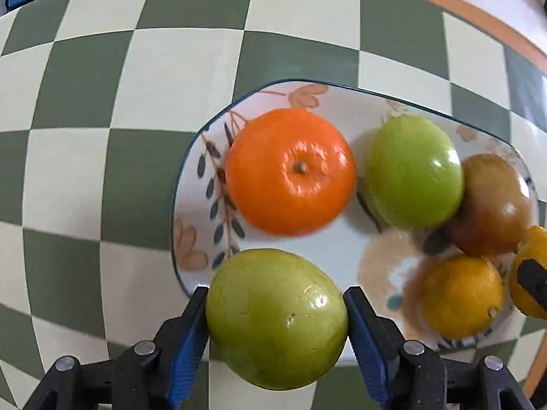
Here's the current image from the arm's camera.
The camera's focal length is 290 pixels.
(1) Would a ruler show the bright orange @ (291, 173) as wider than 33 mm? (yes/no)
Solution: yes
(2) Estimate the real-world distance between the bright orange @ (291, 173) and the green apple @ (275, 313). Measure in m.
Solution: 0.056 m
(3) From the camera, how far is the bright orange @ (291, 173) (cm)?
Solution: 11.4 cm
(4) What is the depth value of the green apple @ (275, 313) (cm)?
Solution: 8.7 cm
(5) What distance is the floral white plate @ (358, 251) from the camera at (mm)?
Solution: 172 mm
